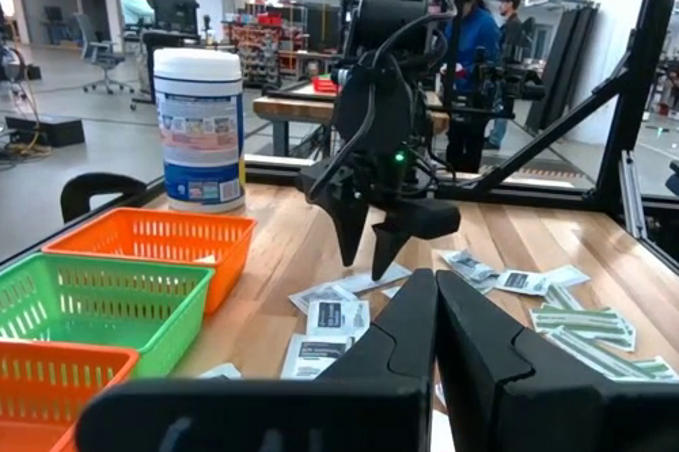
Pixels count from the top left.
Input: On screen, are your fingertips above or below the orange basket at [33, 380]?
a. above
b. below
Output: a.
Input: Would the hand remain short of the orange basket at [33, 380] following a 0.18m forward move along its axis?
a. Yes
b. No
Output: b.
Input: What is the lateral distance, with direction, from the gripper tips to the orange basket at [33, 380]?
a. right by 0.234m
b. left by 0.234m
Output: b.
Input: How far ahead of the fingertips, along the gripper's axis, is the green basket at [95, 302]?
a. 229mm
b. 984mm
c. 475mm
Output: a.
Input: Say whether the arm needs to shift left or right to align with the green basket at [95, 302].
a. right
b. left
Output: b.
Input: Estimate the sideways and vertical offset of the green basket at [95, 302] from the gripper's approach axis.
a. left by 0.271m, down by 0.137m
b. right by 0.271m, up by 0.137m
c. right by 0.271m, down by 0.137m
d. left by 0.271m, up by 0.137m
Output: a.
